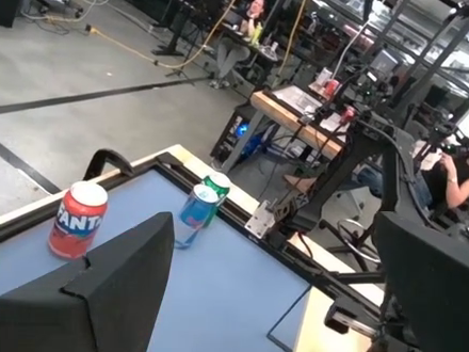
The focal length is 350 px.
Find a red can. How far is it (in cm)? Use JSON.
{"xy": [82, 210], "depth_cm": 49.8}
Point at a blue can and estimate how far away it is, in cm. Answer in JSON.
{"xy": [198, 210], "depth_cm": 66.7}
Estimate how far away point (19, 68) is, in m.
2.387
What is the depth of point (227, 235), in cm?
82.0
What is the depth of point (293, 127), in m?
1.929
